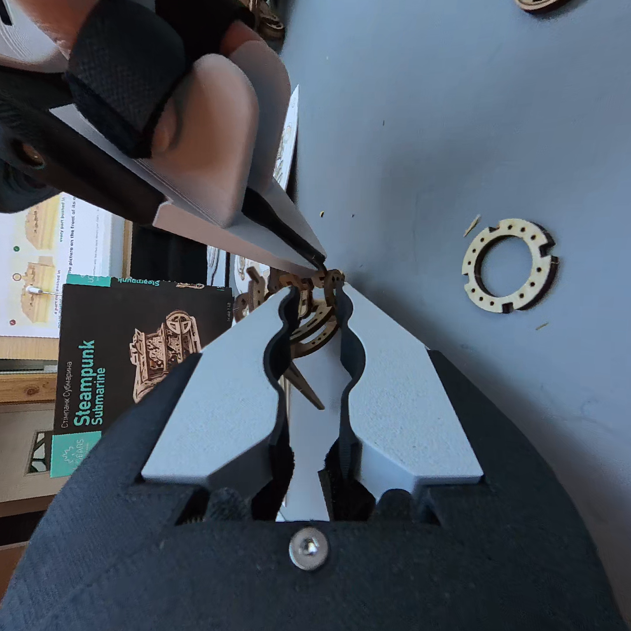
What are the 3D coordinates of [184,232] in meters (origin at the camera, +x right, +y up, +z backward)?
(-0.048, 0.030, -0.122)

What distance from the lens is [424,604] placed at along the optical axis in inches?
1.73

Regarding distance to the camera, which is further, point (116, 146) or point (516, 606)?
point (116, 146)

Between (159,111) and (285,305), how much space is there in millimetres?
68

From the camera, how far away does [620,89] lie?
7.2 cm

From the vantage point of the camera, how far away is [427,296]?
0.394 feet

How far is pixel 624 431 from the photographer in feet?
0.224

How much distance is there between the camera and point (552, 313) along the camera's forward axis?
82mm

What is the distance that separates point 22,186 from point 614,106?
0.235 meters

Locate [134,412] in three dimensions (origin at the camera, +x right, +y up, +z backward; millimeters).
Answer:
(-42, -23, -78)

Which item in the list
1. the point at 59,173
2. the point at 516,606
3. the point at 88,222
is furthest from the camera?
the point at 88,222

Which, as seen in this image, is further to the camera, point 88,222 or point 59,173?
point 88,222

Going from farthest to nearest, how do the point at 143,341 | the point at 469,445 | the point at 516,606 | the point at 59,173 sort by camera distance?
1. the point at 143,341
2. the point at 59,173
3. the point at 469,445
4. the point at 516,606

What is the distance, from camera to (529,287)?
0.276 ft

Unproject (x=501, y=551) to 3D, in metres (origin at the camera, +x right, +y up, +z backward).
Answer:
(0.030, -0.038, -0.052)

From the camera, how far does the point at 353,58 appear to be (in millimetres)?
175

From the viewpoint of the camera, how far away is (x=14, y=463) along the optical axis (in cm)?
345.2

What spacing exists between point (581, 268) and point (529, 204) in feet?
0.074

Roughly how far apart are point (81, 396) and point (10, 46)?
31.3 centimetres

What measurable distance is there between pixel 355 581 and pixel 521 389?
6.7 cm

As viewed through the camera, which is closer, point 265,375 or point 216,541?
point 216,541

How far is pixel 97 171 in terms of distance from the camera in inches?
4.23

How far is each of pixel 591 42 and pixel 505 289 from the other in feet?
0.195
